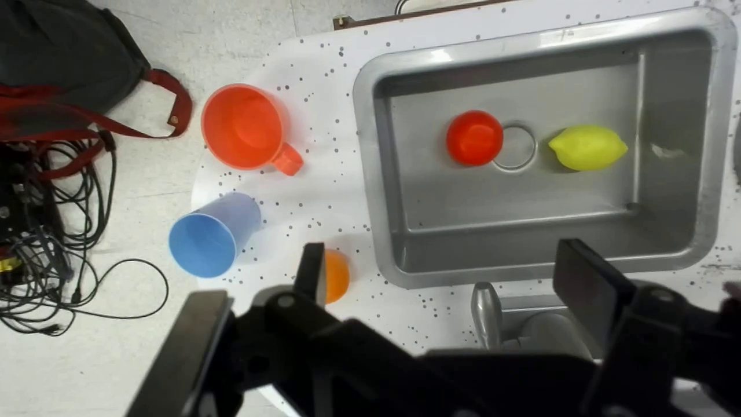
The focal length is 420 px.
[request] check: width of the lemon < 50 mm? Reply YES or NO.
[reply] YES.
[request] Quick one: depth of the orange ball? Roughly is fine.
[reply] 327 mm.
[request] Checking: how far is the sink located at [510, 200] from the counter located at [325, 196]? Roughly is fine.
[reply] 165 mm.
